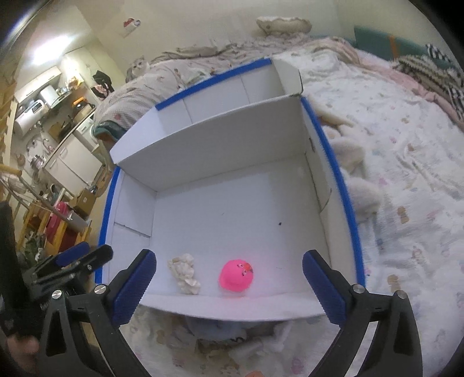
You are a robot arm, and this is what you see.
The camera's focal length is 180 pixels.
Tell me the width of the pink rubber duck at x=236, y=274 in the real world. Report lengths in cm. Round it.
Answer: 4 cm
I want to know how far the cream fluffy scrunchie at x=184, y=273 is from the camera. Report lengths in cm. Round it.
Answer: 25 cm
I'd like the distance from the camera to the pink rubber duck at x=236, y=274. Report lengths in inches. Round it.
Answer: 8 in
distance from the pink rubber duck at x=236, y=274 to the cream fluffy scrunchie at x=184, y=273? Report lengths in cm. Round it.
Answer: 9 cm
